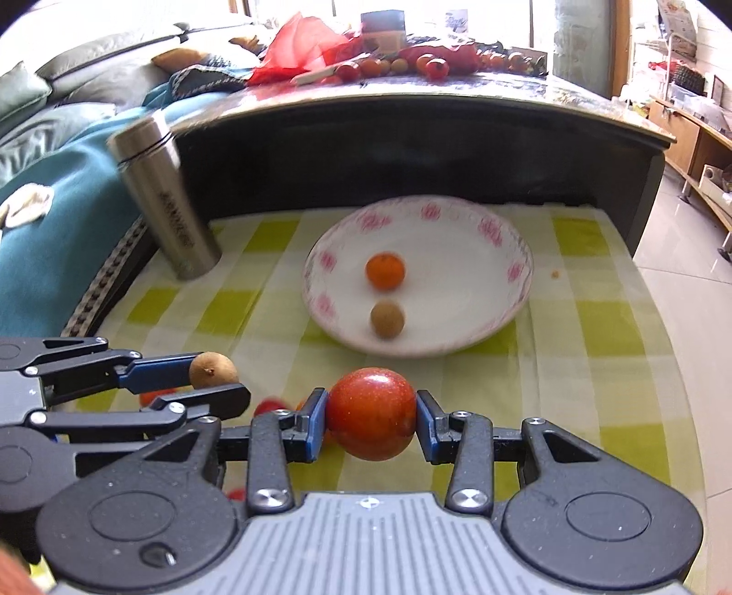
What's the distance between the white flowered plate near 494,316 and the large red tomato near 372,414 in centimetres? Estimated: 14.3 cm.
Is the distance from the camera to pixel 220,337 smaller than the distance from the camera to the large red tomato near 372,414? Reply YES or NO. NO
How far does pixel 267,93 lie from the point of view of this shot in centimetres? Its depth is about 38.7 cm.
In this photo, does the dark raised counter wall near 412,151 lie less than 71 cm from the point the shot was taken from? Reply YES or NO. YES
Pixel 504,240 — depth in centimetres? About 26.9 cm.
delta depth pixel 375,67 vs the white flowered plate near 494,316 in centimetres? by 15.6 cm
Depth estimate for pixel 312,299, please. In centimetres, please. 25.3 cm or so.
Which is the more faraway one, pixel 140,336 or pixel 353,188? Pixel 353,188 lies farther out.
